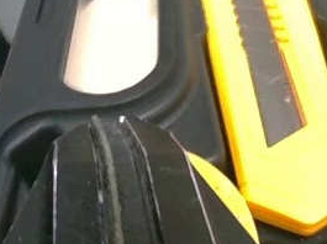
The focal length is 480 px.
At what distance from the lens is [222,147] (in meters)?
0.111

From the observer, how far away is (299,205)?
10.5cm

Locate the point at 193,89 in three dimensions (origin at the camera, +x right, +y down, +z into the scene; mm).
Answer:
(7, -8, 119)

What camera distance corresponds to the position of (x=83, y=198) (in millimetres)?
68

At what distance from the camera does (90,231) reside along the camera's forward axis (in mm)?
64

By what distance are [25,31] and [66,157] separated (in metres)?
0.071

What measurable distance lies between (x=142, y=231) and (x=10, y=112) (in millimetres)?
62

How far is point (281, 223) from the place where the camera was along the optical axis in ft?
0.349

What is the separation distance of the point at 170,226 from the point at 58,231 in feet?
0.048

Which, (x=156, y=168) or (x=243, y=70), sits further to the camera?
(x=243, y=70)

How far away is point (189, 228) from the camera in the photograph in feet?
0.217

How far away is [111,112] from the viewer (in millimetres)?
114

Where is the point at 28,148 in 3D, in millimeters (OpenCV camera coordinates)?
(-32, 7, 114)

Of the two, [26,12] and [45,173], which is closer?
[45,173]

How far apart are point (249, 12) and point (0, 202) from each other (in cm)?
8.6

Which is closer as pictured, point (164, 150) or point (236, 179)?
point (164, 150)

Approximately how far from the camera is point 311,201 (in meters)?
0.105

